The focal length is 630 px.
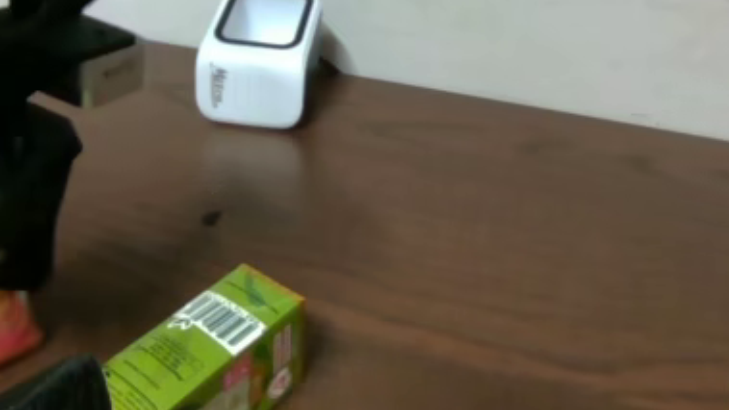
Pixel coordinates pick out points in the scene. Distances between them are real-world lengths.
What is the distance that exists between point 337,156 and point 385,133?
0.184 ft

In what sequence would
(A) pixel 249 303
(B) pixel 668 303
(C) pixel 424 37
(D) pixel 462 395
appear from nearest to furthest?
1. (A) pixel 249 303
2. (D) pixel 462 395
3. (B) pixel 668 303
4. (C) pixel 424 37

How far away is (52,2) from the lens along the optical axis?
198 mm

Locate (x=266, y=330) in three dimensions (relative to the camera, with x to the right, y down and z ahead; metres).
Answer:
(-0.038, 0.049, 0.251)

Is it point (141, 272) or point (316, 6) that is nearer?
point (141, 272)

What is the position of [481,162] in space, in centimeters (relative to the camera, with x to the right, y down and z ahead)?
(9.3, -3.3, 48.5)

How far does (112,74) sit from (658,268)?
329 millimetres

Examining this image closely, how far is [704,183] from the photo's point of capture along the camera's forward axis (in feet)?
1.558

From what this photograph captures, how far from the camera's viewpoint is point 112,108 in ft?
1.717

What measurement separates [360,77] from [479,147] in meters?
0.161

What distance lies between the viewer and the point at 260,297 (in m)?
0.266

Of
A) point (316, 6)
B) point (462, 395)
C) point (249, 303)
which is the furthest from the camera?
point (316, 6)

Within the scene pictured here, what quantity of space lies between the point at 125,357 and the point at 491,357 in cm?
17.6

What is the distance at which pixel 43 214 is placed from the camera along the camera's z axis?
253 millimetres

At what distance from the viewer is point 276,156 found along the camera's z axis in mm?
476

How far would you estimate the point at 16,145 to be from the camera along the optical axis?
0.748 feet

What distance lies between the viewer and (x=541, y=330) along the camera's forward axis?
338 mm

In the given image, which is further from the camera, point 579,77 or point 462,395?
point 579,77

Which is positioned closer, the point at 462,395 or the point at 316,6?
the point at 462,395

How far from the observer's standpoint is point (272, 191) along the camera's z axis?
0.436m

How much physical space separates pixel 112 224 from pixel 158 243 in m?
0.036

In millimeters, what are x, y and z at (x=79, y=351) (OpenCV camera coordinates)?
(-136, 70, 313)

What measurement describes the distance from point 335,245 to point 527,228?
0.428 feet
